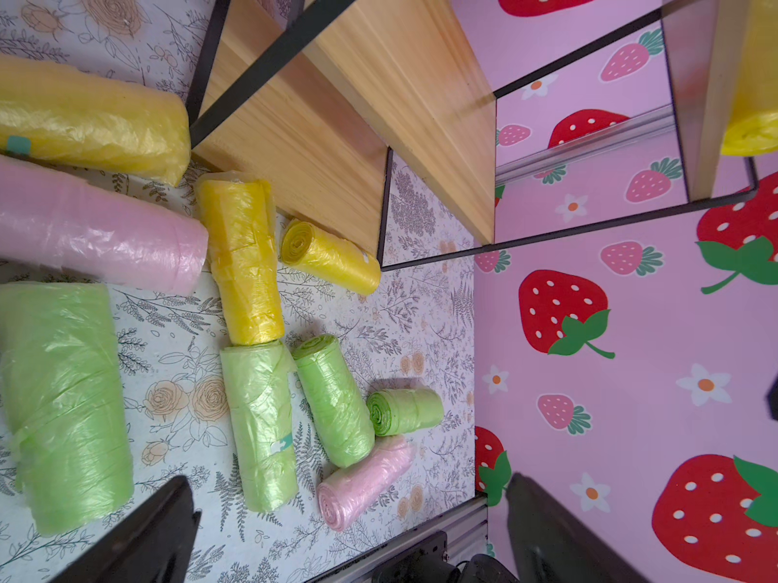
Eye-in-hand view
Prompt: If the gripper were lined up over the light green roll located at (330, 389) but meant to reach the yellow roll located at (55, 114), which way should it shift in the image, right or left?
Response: left

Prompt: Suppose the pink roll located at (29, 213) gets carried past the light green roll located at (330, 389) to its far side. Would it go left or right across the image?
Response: right

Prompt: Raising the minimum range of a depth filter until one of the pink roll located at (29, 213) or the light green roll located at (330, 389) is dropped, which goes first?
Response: the pink roll

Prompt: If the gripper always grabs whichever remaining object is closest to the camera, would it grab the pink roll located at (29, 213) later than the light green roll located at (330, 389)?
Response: no

